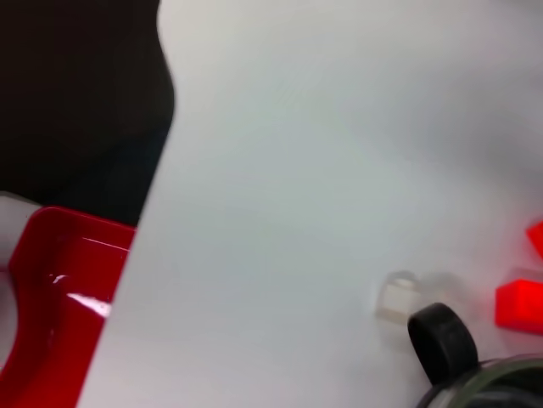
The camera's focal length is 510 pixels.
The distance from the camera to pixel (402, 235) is nine inches.
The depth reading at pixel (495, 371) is seven inches.
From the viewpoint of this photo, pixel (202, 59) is ten inches away.
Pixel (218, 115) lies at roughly nine inches from the camera.
